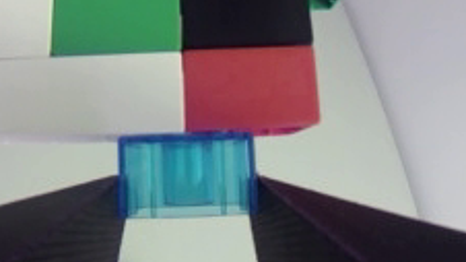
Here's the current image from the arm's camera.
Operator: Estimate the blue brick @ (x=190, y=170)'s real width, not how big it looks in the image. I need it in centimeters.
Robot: Somewhere near 1.9 cm.
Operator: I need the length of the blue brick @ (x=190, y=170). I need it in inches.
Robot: About 1.2 in.
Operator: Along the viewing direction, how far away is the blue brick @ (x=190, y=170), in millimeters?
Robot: It's about 104 mm away.
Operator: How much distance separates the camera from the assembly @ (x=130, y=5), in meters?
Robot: Approximately 0.111 m.
